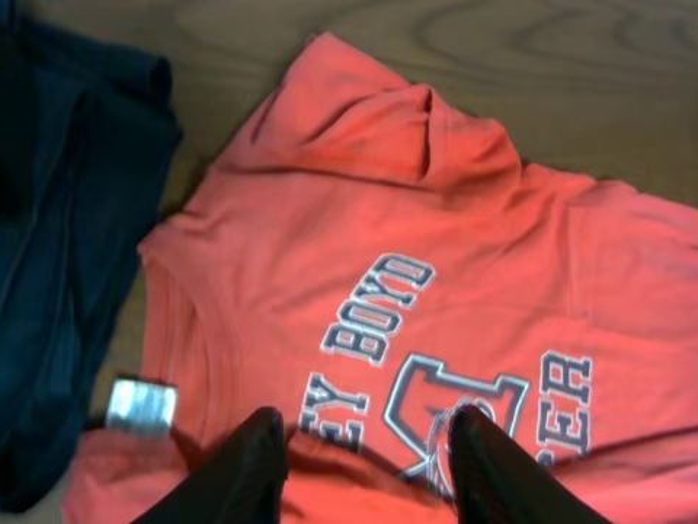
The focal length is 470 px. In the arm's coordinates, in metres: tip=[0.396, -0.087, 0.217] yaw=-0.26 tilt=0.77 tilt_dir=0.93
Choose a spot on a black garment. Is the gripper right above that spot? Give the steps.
Black garment: at (13, 293)
Going straight down, the gripper lands at: (246, 395)
Gap right in the picture ≈ -0.115 m
Gap up in the picture ≈ 0.048 m
Picture right, in the arm's axes = (cos(yaw), sin(yaw)) = (cos(-0.26), sin(-0.26)) = (0.966, -0.257)
Picture up, in the arm's axes = (-sin(yaw), cos(yaw)) = (0.257, 0.966)
Move = gap right × picture right + gap up × picture up = -0.115 × (0.966, -0.257) + 0.048 × (0.257, 0.966) = (-0.099, 0.076) m
Target = tip + move = (0.396, -0.087) + (-0.099, 0.076) = (0.297, -0.011) m
Distance to move = √((-0.099)² + 0.076²) = 0.125 m
Lined up (within 0.02 m)? 0.125 ≥ 0.02, so no
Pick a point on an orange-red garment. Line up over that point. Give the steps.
Orange-red garment: at (396, 275)
Going straight down, the gripper lands at: (246, 395)
Gap right in the picture ≈ 0.102 m
Gap up in the picture ≈ 0.086 m
Picture right, in the arm's axes = (cos(yaw), sin(yaw)) = (cos(-0.26), sin(-0.26)) = (0.966, -0.257)
Picture up, in the arm's axes = (-sin(yaw), cos(yaw)) = (0.257, 0.966)
Move = gap right × picture right + gap up × picture up = 0.102 × (0.966, -0.257) + 0.086 × (0.257, 0.966) = (0.121, 0.057) m
Target = tip + move = (0.396, -0.087) + (0.121, 0.057) = (0.517, -0.030) m
Distance to move = √(0.121² + 0.057²) = 0.134 m
Lined up before the move (within 0.02 m)? 0.134 ≥ 0.02, so no
